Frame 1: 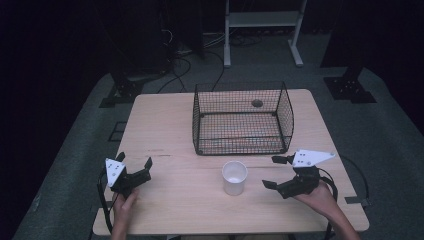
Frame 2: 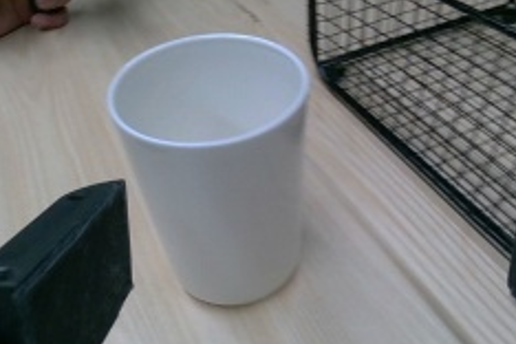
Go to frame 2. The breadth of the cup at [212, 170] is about 6.3 centimetres.
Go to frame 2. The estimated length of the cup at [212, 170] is 11.4 centimetres.
